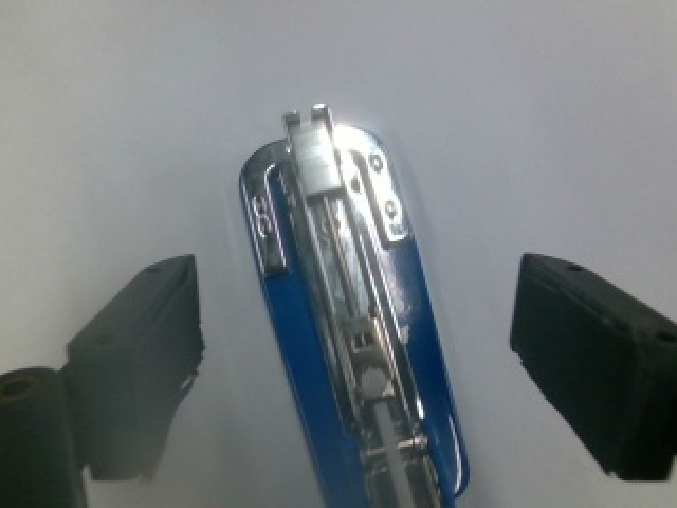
<question>Estimate the camera's range to the shiny blue metal stapler at pixel (343, 318). Not visible? Then just say skip.</question>
<answer>Around 14 centimeters</answer>
<question>What's the 3D distance pixel (470, 470) to pixel (238, 280)?</question>
<answer>Around 10 centimeters</answer>
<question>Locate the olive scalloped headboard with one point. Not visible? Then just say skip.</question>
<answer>skip</answer>
